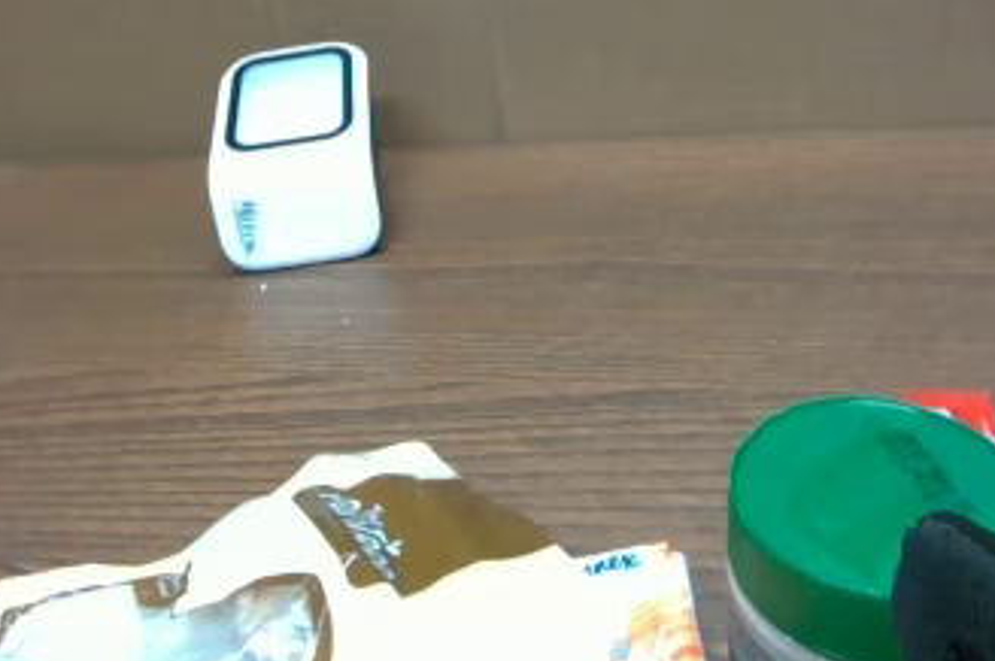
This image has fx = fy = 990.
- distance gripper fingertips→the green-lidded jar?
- 16.7cm.
